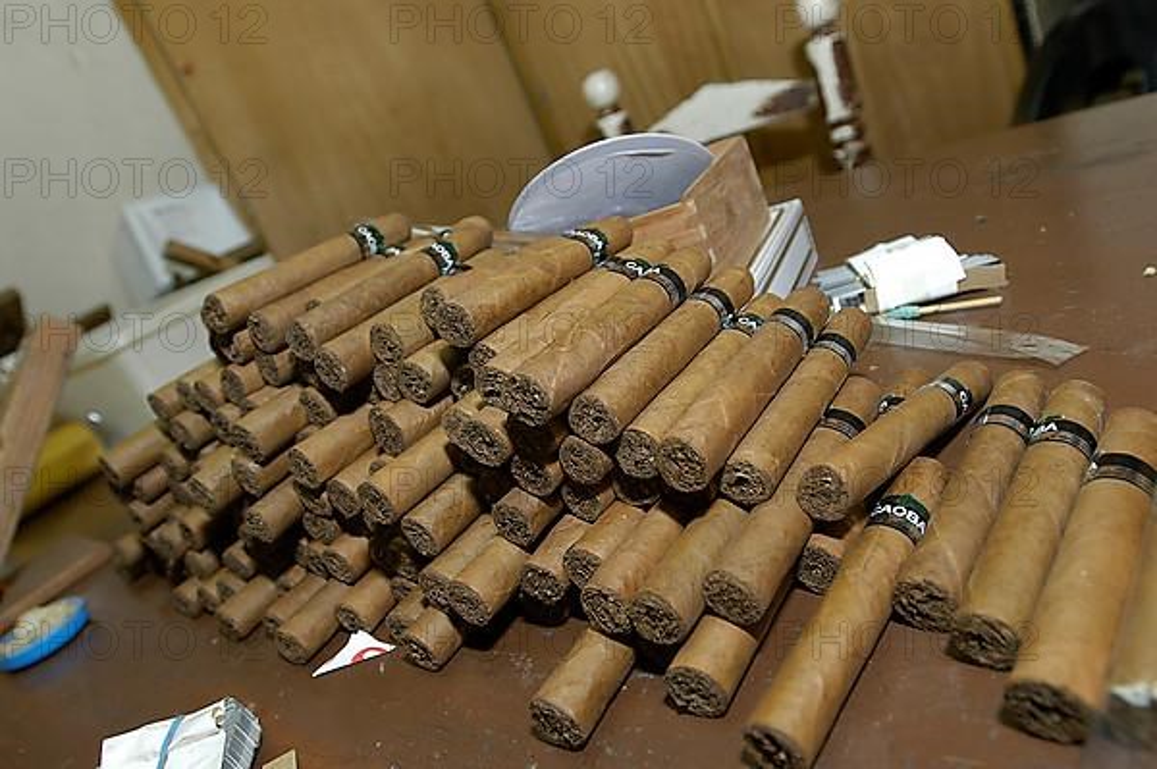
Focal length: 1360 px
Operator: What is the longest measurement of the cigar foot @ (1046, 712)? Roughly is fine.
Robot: 2 cm
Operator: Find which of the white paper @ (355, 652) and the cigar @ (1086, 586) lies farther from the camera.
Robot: the white paper
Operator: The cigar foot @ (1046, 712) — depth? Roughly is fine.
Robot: 30 cm
